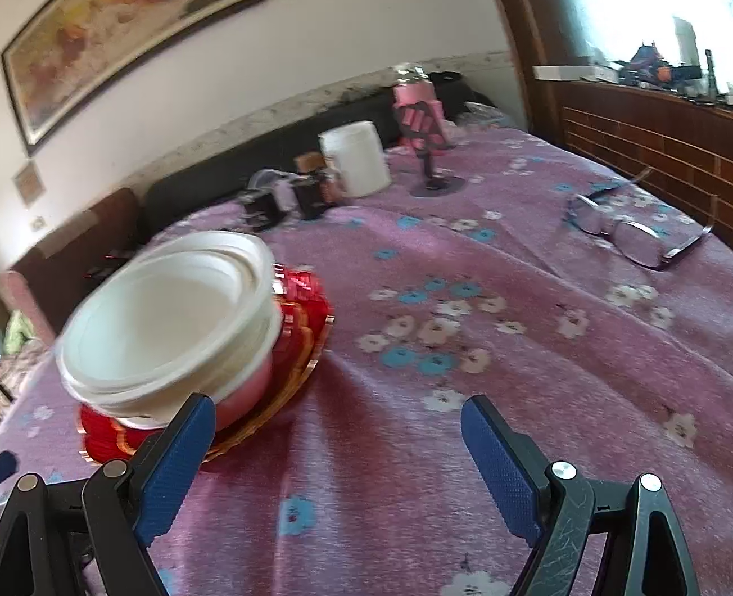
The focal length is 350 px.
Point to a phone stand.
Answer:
(433,184)

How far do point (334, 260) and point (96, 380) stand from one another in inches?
10.50

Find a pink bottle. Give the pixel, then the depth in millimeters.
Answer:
(414, 91), 538 millimeters

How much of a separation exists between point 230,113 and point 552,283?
73.02 inches

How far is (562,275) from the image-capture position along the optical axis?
240 millimetres

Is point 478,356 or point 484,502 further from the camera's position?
point 478,356

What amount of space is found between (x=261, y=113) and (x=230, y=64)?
0.335 meters

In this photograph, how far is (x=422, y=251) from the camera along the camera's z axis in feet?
1.048

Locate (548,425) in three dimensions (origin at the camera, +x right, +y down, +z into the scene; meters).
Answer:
(0.093, 0.064, 0.149)

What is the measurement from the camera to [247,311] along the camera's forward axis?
15.8 centimetres

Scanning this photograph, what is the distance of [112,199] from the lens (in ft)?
4.856

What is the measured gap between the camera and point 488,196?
39.3cm

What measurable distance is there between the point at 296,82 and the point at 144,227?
45.47 inches

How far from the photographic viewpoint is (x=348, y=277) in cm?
32.5

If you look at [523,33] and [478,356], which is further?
[523,33]

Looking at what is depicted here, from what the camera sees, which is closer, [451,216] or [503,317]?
[503,317]

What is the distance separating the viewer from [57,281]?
1029 mm

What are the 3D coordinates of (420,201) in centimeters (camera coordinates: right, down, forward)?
(7.2, -12.5, 43.6)

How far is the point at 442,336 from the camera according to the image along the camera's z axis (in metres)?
0.225

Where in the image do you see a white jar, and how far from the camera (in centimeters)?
(357, 167), 49.1 centimeters
